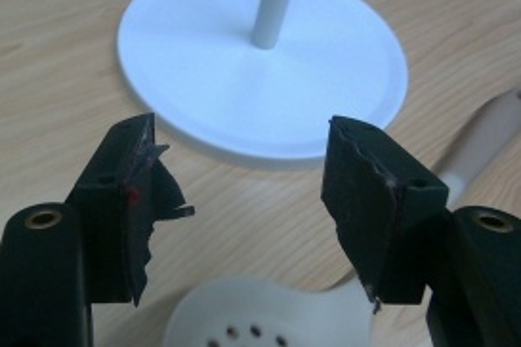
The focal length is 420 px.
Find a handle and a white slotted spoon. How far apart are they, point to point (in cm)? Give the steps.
Handle: at (489, 130), depth ≈ 27.0 cm
White slotted spoon: at (245, 321), depth ≈ 18.2 cm
Gap across the image ≈ 19.0 cm
Depth gap = 27.0 - 18.2 = 8.8 cm
Straight-line distance = sqrt(gap across the image^2 + depth gap^2) = sqrt(19.0^2 + 8.8^2) = 20.9 cm
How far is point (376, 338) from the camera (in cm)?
19.8
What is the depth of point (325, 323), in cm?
19.2
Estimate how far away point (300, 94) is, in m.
0.28
